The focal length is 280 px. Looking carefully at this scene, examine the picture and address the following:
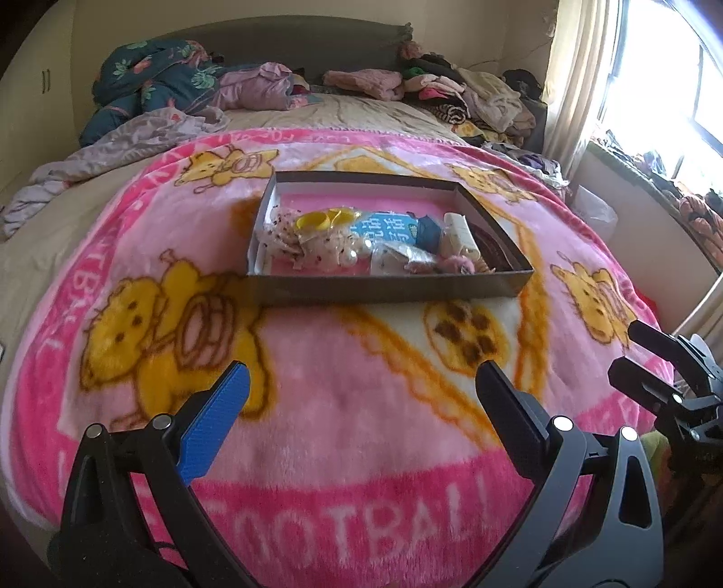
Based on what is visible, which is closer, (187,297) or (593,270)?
(187,297)

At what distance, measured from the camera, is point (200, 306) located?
0.763 ft

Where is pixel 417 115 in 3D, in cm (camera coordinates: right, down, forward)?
(27.1, -82.7, 113.0)

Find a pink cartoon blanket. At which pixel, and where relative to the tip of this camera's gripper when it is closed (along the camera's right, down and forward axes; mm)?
[339,407], offset (-15, 52, 60)

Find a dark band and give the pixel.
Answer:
(490, 247)

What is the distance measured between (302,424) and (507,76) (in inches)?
94.17

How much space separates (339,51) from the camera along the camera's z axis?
1.399 m

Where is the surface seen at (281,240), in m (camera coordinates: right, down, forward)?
(-0.077, -0.046, 0.260)

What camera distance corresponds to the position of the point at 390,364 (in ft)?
0.724

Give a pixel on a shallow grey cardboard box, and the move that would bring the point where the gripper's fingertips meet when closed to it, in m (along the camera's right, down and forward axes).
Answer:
[389, 286], offset (0.025, -0.037, 0.116)

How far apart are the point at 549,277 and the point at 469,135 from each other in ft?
4.911

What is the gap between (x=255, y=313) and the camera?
9.44 inches

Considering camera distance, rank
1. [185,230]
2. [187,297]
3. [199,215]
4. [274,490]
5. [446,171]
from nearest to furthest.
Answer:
[274,490] → [187,297] → [185,230] → [199,215] → [446,171]

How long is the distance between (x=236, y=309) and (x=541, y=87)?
233.1cm

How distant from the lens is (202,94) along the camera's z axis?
0.824m

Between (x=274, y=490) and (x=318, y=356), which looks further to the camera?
(x=318, y=356)

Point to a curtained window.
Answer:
[655, 91]

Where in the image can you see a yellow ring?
(313, 222)

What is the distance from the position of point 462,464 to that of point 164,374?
24.3 centimetres

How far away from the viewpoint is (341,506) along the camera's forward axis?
0.143 m

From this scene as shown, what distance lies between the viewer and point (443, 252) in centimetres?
31.2

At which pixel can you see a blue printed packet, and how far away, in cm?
(384,229), 35.1 cm

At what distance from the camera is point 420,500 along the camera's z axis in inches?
5.92
